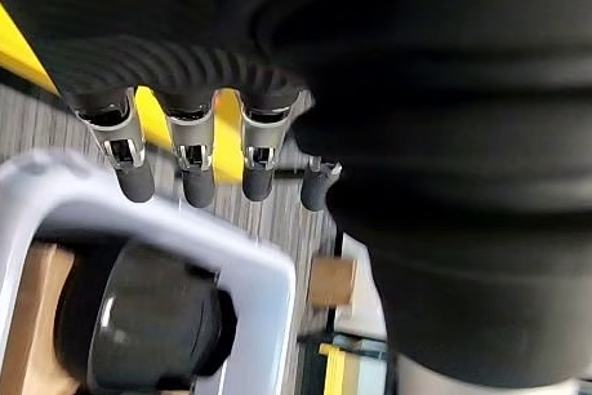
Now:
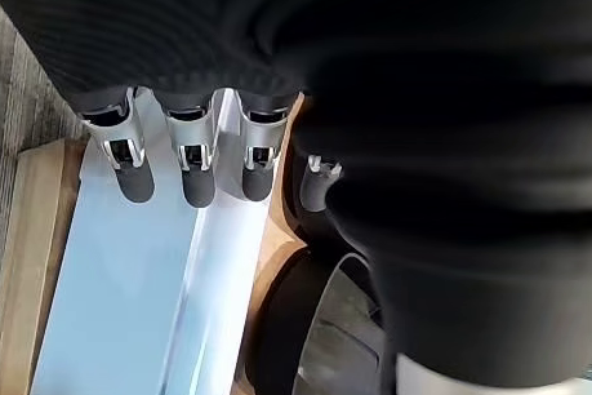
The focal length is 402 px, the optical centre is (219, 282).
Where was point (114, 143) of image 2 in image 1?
on the gripper
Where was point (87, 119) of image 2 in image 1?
on the gripper
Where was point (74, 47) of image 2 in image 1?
on the gripper
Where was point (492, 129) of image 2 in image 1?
on the gripper
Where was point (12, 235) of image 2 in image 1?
out of view
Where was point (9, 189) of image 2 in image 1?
out of view
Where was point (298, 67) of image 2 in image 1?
on the gripper
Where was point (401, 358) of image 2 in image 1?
on the gripper
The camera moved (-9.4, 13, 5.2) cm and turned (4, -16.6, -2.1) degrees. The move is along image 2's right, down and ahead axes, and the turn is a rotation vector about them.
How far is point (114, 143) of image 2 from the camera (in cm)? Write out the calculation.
In image 1: it moves with the camera, so can't triangulate
Depth ≈ 13.1 cm
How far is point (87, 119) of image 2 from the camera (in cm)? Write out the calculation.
In image 1: it moves with the camera, so can't triangulate
Depth ≈ 11.8 cm
